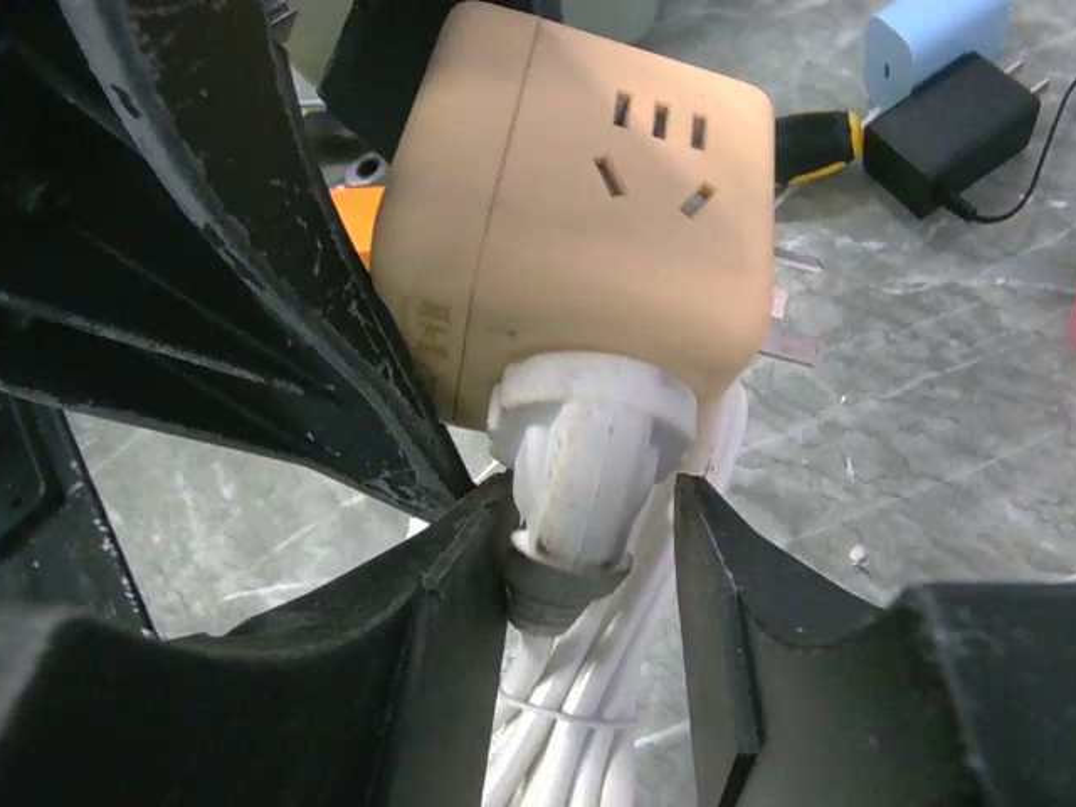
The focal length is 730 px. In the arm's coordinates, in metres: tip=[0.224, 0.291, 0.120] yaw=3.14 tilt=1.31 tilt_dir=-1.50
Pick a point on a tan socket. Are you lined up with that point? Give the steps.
Tan socket: at (575, 219)
Going straight down, the gripper lands at: (598, 491)
Gap right in the picture: about 0.015 m, ignoring height (the point only appears left of the landing spot because of the viewpoint)
Gap up in the picture: about 0.020 m
Picture right, in the arm's axes = (cos(yaw), sin(yaw)) = (cos(3.14), sin(3.14)) = (-1.000, 0.002)
Picture up, in the arm's axes = (-sin(yaw), cos(yaw)) = (-0.002, -1.000)
Move = gap right * picture right + gap up * picture up = 0.015 * (-1.000, 0.002) + 0.020 * (-0.002, -1.000) = (-0.015, -0.020) m
Target = tip + move = (0.224, 0.291) + (-0.015, -0.020) = (0.209, 0.271) m
Distance to move = sqrt((-0.015)^2 + (-0.020)^2) = 0.025 m
Lined up (within 0.02 m)? 0.025 >= 0.02, so no
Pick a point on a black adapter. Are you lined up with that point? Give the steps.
Black adapter: at (952, 133)
Going straight down, the gripper lands at: (598, 491)
Gap right in the picture: about 0.100 m
Gap up in the picture: about 0.144 m
Picture right, in the arm's axes = (cos(yaw), sin(yaw)) = (cos(3.14), sin(3.14)) = (-1.000, 0.002)
Picture up, in the arm's axes = (-sin(yaw), cos(yaw)) = (-0.002, -1.000)
Move = gap right * picture right + gap up * picture up = 0.100 * (-1.000, 0.002) + 0.144 * (-0.002, -1.000) = (-0.100, -0.144) m
Target = tip + move = (0.224, 0.291) + (-0.100, -0.144) = (0.124, 0.147) m
Distance to move = sqrt((-0.100)^2 + (-0.144)^2) = 0.175 m
Lined up (within 0.02 m)? 0.175 >= 0.02, so no
